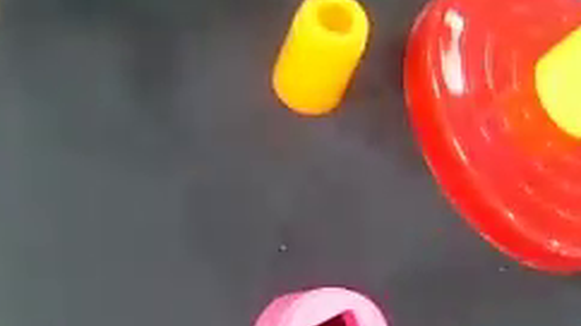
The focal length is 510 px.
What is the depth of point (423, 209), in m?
0.22
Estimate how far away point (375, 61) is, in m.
0.24
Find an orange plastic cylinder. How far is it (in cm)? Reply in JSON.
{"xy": [327, 32], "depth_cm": 17.8}
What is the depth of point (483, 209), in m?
0.21
